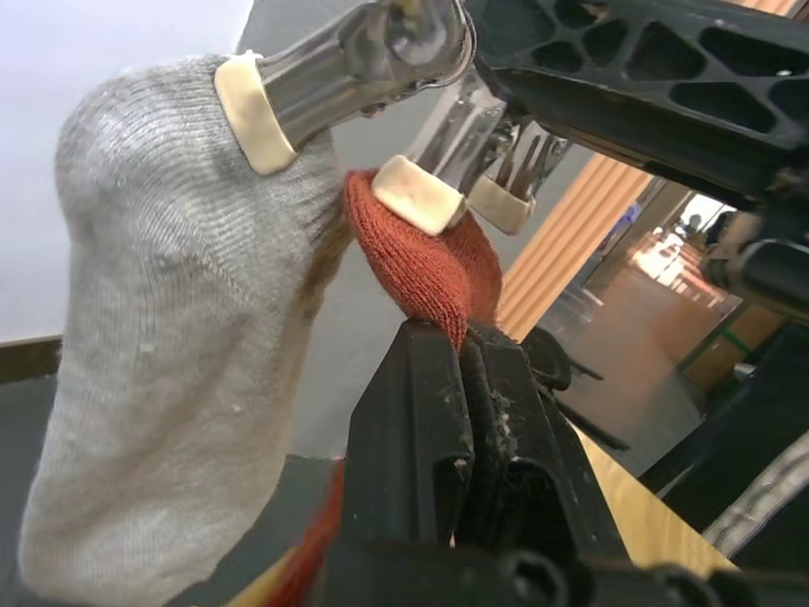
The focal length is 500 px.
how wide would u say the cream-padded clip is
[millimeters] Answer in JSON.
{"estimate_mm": 11}
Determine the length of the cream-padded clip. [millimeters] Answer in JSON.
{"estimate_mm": 19}
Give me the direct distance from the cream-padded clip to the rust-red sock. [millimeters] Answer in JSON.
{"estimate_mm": 15}
